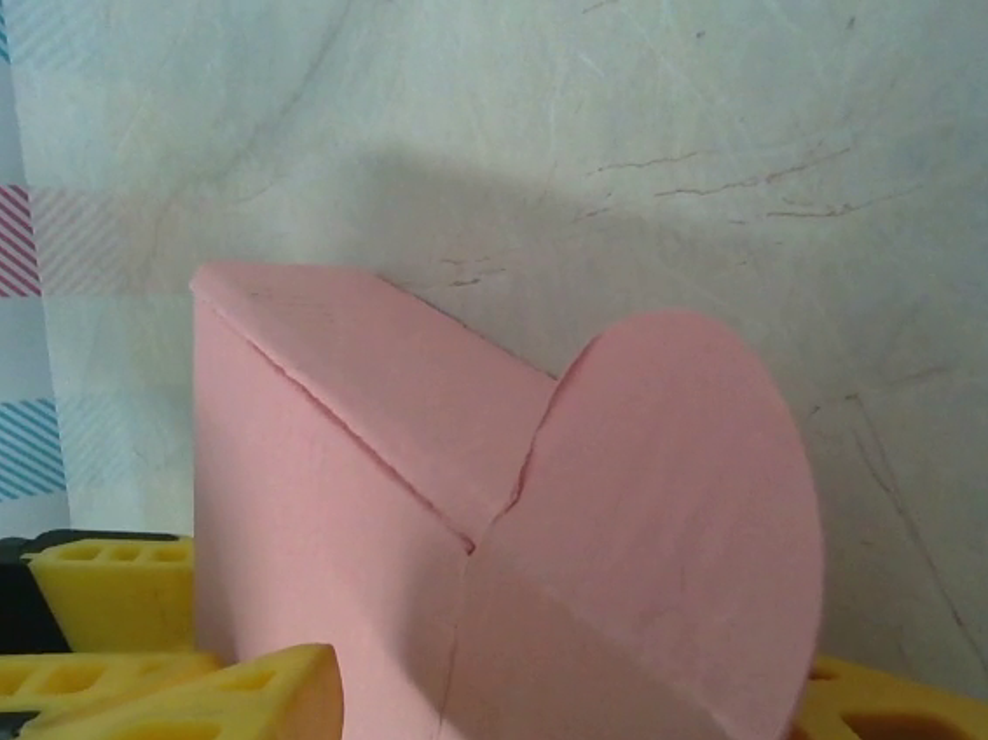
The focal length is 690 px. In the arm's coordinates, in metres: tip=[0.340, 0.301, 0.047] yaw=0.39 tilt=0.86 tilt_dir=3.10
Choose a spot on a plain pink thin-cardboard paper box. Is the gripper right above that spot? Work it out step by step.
Plain pink thin-cardboard paper box: pixel (561, 580)
Going straight down, the gripper lands at: (526, 679)
Offset right in the image ≈ 0.013 m
Offset up in the image ≈ 0.021 m
Image right, in the arm's axes = (cos(yaw), sin(yaw)) = (cos(0.39), sin(0.39)) = (0.925, 0.380)
Image up, in the arm's axes = (-sin(yaw), cos(yaw)) = (-0.380, 0.925)
Move = offset right × image right + offset up × image up = 0.013 × (0.925, 0.380) + 0.021 × (-0.380, 0.925) = (0.004, 0.024) m
New position = tip + move = (0.340, 0.301) + (0.004, 0.024) = (0.344, 0.325) m
Distance to move = √(0.004² + 0.024²) = 0.024 m
Lined up (within 0.02 m)? 0.024 ≥ 0.02, so no
